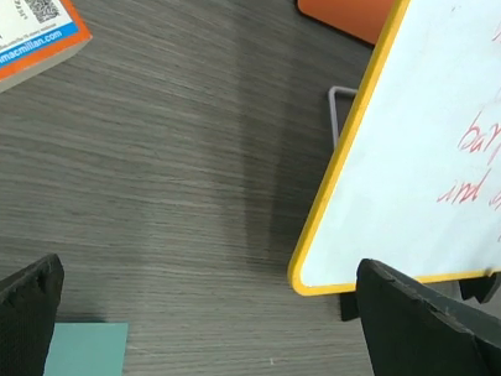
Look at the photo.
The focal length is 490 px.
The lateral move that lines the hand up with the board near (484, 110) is 15.8cm to the right.
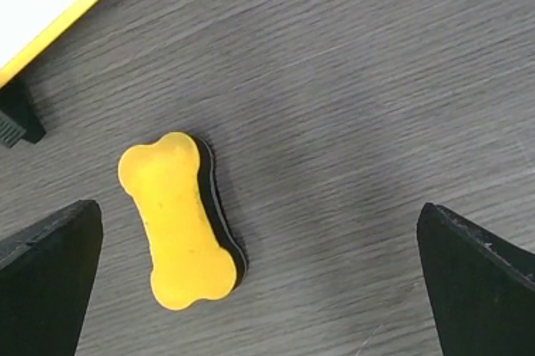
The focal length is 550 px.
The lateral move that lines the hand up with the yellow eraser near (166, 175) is 4.0cm to the left.
